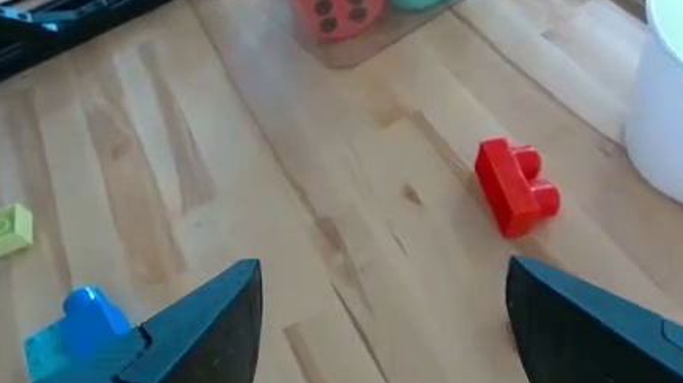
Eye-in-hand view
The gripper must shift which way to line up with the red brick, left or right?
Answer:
right
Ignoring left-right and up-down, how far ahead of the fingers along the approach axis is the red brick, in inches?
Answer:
roughly 8.7 inches
